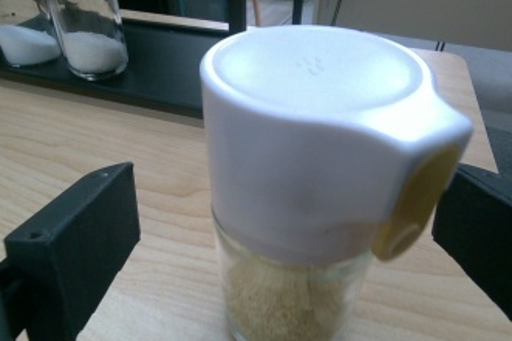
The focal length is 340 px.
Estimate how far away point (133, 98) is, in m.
0.307
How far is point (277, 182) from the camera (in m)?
0.076
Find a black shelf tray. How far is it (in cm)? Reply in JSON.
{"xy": [158, 86], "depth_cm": 32.8}
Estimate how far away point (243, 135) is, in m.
0.075
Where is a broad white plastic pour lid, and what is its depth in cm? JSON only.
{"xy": [334, 130], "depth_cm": 6.4}
